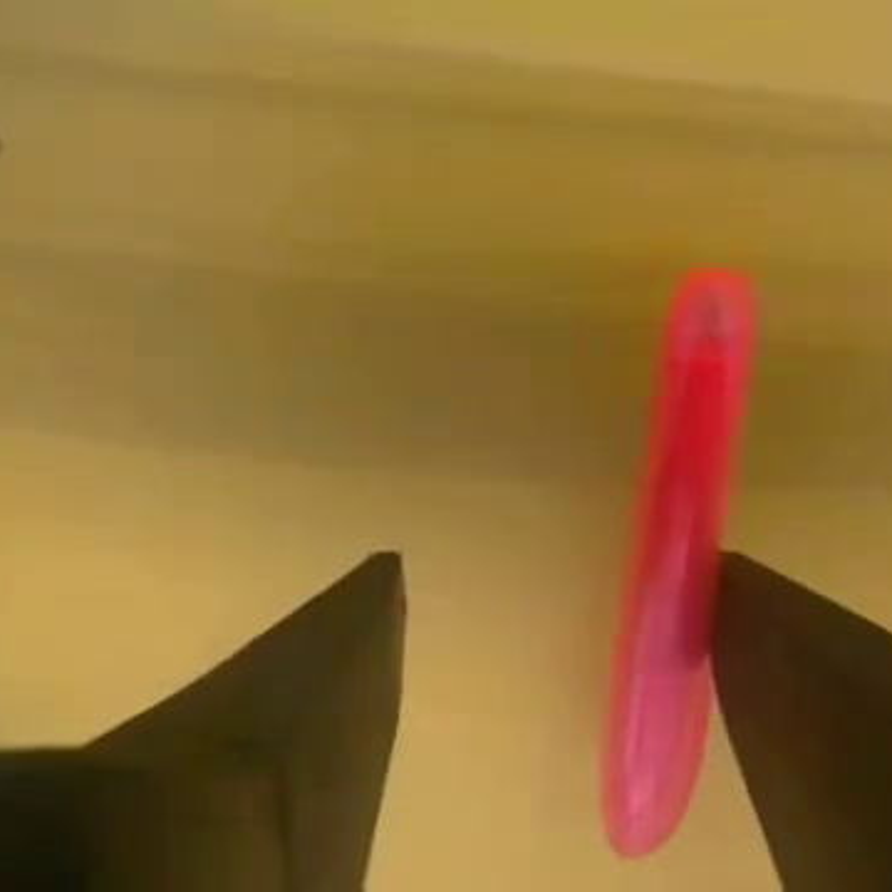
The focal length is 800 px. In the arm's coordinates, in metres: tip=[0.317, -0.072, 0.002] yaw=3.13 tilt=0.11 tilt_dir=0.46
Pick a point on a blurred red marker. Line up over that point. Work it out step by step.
Blurred red marker: at (670, 571)
Going straight down, the gripper lands at: (561, 538)
Error right in the image ≈ 0.016 m
Error up in the image ≈ -0.001 m
Image right, in the arm's axes = (cos(yaw), sin(yaw)) = (cos(3.13), sin(3.13)) = (-1.000, 0.012)
Image up, in the arm's axes = (-sin(yaw), cos(yaw)) = (-0.012, -1.000)
Move = error right × image right + error up × image up = 0.016 × (-1.000, 0.012) + (-0.001) × (-0.012, -1.000) = (-0.016, 0.001) m
New position = tip + move = (0.317, -0.072) + (-0.016, 0.001) = (0.301, -0.071) m
Length of the move = √((-0.016)² + 0.001²) = 0.016 m
Lined up already (within 0.02 m)? 0.016 < 0.02, so yes
